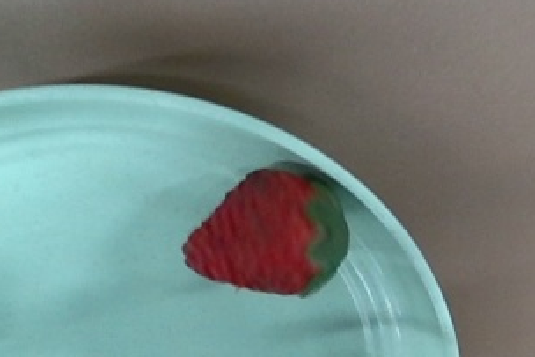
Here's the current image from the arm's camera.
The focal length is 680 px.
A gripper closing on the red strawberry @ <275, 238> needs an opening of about 0.035 meters.
